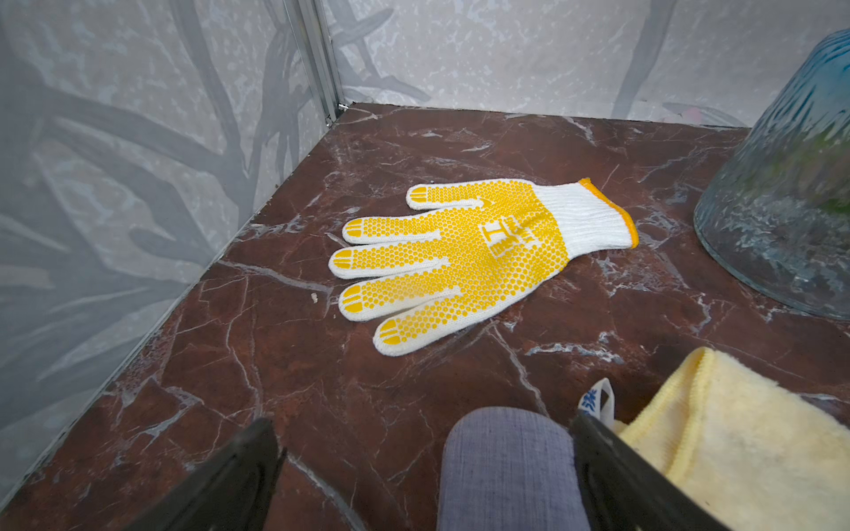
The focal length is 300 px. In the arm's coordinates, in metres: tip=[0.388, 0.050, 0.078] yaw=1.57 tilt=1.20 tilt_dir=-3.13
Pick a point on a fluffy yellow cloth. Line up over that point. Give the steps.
Fluffy yellow cloth: at (751, 450)
Spot straight below the gripper: (430, 474)
Offset right in the image ≈ 0.130 m
Offset up in the image ≈ 0.002 m
Image right, in the arm's axes = (cos(yaw), sin(yaw)) = (cos(1.57), sin(1.57)) = (0.001, 1.000)
Image up, in the arm's axes = (-sin(yaw), cos(yaw)) = (-1.000, 0.001)
Move = offset right · image right + offset up · image up = 0.130 · (0.001, 1.000) + 0.002 · (-1.000, 0.001) = (-0.002, 0.130) m
Goal = tip + move = (0.388, 0.050) + (-0.002, 0.130) = (0.386, 0.180) m
Length of the move = √((-0.002)² + 0.130²) = 0.130 m
Lined up before moving (within 0.02 m)? 0.130 ≥ 0.02, so no
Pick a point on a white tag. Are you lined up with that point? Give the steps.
White tag: at (591, 395)
Spot straight below the gripper: (430, 474)
Offset right in the image ≈ 0.077 m
Offset up in the image ≈ 0.024 m
Image right, in the arm's axes = (cos(yaw), sin(yaw)) = (cos(1.57), sin(1.57)) = (0.001, 1.000)
Image up, in the arm's axes = (-sin(yaw), cos(yaw)) = (-1.000, 0.001)
Move = offset right · image right + offset up · image up = 0.077 · (0.001, 1.000) + 0.024 · (-1.000, 0.001) = (-0.024, 0.077) m
Goal = tip + move = (0.388, 0.050) + (-0.024, 0.077) = (0.364, 0.127) m
Length of the move = √((-0.024)² + 0.077²) = 0.081 m
Lined up (within 0.02 m)? 0.081 ≥ 0.02, so no
